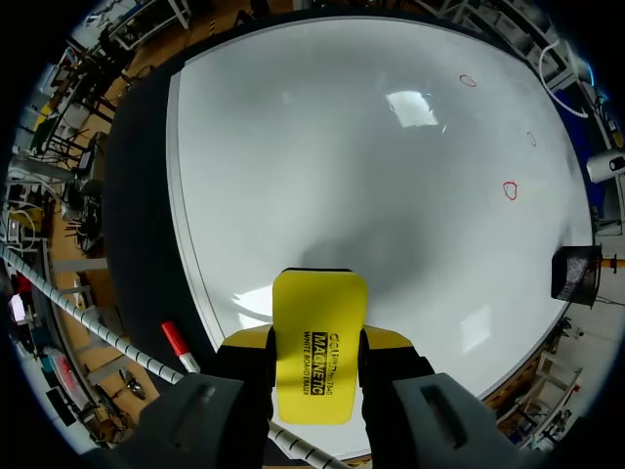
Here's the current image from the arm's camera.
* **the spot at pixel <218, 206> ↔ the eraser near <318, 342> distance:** 5.2 inches.
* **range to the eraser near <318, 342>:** 3.6 inches.
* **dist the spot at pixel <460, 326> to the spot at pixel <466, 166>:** 6.2 inches.
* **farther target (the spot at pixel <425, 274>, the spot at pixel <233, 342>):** The spot at pixel <425, 274>.
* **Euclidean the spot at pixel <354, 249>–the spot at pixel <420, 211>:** 2.6 inches.
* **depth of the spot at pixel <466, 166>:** 6.2 inches.
